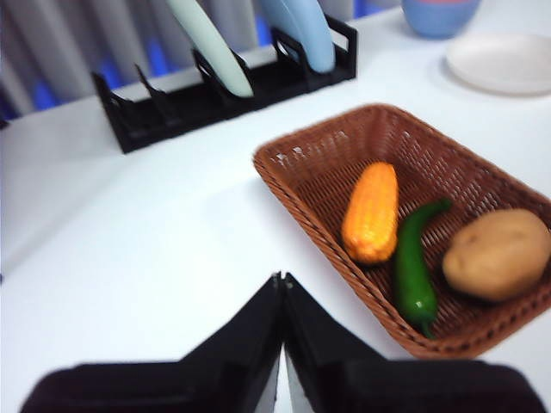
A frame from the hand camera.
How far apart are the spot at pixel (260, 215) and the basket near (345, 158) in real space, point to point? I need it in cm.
I'd say 13.2 cm.
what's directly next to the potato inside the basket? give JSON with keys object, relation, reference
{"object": "green chili pepper", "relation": "next to", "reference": "potato"}
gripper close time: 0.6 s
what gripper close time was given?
0.6 s
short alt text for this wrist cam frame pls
Gripper over a white table with a basket of toy vegetables
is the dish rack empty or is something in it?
holding plates
